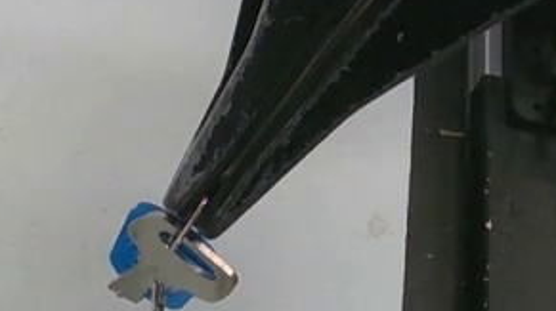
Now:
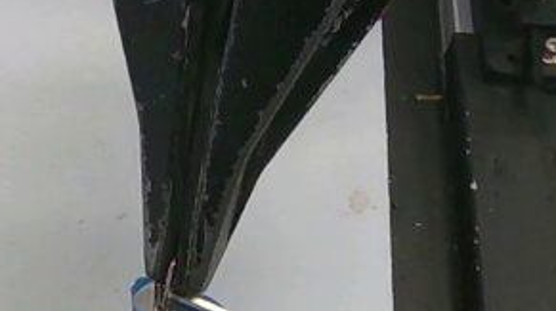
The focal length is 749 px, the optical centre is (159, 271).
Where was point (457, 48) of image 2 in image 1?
[485, 90]
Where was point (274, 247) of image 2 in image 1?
[291, 260]
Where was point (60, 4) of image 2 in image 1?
out of view
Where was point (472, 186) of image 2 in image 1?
[488, 224]
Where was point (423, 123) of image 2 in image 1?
[444, 157]
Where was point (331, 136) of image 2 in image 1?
[357, 159]
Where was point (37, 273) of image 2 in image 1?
[55, 257]
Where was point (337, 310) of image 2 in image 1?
out of view
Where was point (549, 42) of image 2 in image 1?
out of view
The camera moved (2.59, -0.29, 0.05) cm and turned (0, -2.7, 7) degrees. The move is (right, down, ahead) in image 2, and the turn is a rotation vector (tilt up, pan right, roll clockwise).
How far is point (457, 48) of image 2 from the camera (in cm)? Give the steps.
Same point in image 1: (485, 90)
Lens distortion: small
Corrected for the turn = (485, 90) rotated by (0, 2.7, -7) degrees = (503, 45)
Shift in x = 503 - 457 = 46 px
Pixels from centre = 503 - 159 = 344 px
Depth = (focal length · move right - pixels from centre · move ahead) / shift = (749 · 2.59 - 344 · 0.05) / 46 = (1939.91 - 17.2) / 46 = 1922.71 / 46 = 41.8 cm
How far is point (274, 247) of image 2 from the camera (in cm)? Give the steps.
Same point in image 1: (291, 260)
Lens distortion: small
Corrected for the turn = (291, 260) rotated by (0, 2.7, -7) degrees = (325, 242)
Shift in x = 325 - 274 = 51 px
Pixels from centre = 325 - 159 = 166 px
Depth = (focal length · move right - pixels from centre · move ahead) / shift = (749 · 2.59 - 166 · 0.05) / 51 = (1939.91 - 8.3) / 51 = 1931.61 / 51 = 37.9 cm
